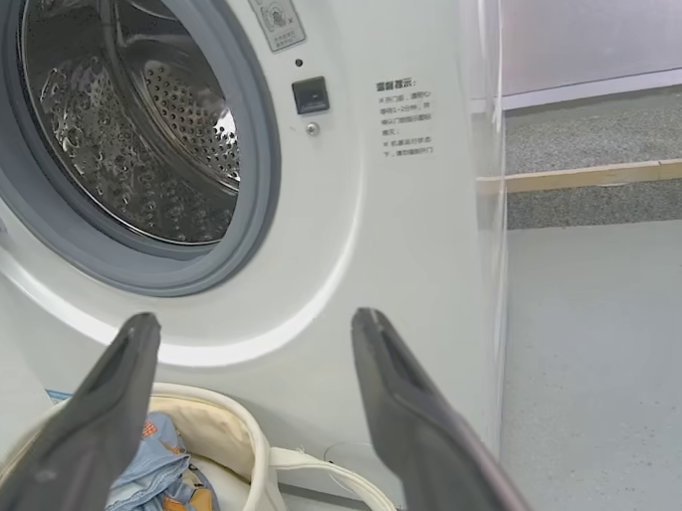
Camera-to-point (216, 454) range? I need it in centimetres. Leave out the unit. 52.7
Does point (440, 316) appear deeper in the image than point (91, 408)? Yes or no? Yes.
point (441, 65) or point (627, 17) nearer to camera point (441, 65)
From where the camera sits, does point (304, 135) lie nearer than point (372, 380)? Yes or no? No.
